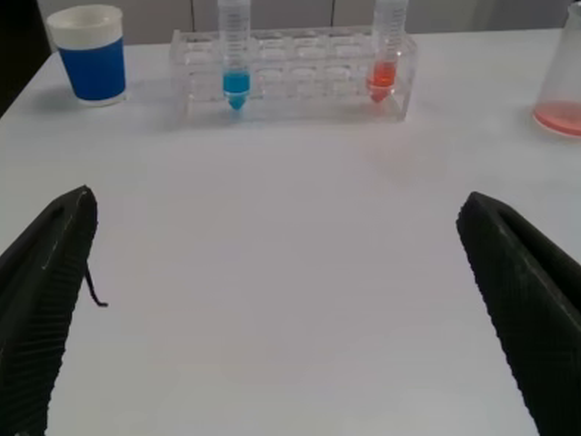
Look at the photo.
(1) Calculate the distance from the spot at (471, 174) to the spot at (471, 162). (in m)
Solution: around 0.020 m
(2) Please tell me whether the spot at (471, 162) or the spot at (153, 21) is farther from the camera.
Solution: the spot at (153, 21)
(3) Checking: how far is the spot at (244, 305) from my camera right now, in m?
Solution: around 0.310 m
